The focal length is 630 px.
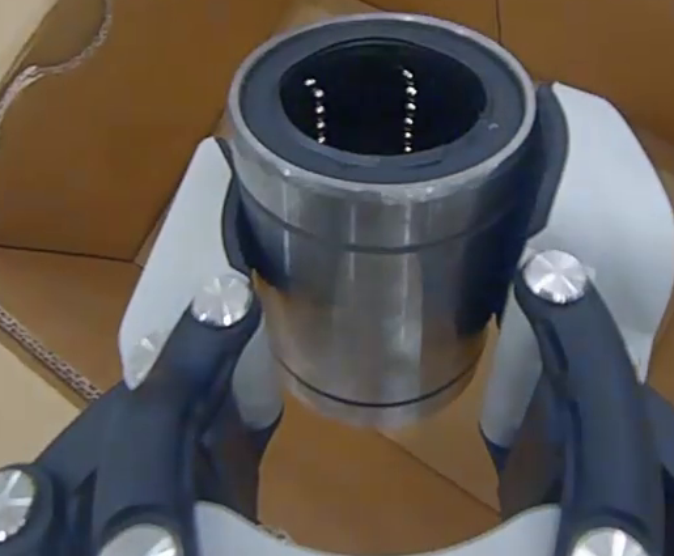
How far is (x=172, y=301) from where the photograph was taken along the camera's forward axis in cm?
9.4

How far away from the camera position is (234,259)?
9.9 centimetres

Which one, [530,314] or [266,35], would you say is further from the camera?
[266,35]

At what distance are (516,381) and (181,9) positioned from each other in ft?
0.927

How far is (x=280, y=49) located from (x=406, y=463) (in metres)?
0.280

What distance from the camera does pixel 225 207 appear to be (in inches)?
4.12

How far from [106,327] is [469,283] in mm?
242

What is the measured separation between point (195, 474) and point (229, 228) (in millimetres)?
38

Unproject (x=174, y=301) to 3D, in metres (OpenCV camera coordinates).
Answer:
(-0.023, 0.003, 0.094)

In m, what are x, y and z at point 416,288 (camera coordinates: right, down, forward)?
(0.012, 0.002, 0.101)

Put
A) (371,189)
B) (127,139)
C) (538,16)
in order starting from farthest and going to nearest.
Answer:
(127,139) → (538,16) → (371,189)

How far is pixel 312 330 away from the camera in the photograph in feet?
0.368

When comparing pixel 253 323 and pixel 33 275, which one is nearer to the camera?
pixel 253 323

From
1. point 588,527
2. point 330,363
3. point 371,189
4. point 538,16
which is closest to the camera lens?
point 588,527

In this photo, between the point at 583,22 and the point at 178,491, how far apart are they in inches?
9.76

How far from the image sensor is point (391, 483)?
32.0 cm

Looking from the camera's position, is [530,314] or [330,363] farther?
[330,363]

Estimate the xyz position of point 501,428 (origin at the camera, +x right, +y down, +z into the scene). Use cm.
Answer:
(2.4, 2.3, 9.8)

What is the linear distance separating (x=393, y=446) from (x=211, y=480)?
0.952ft

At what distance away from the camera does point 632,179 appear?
3.51 inches

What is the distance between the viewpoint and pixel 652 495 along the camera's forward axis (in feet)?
0.225

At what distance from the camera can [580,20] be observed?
0.245 metres

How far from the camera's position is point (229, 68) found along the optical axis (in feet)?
1.220
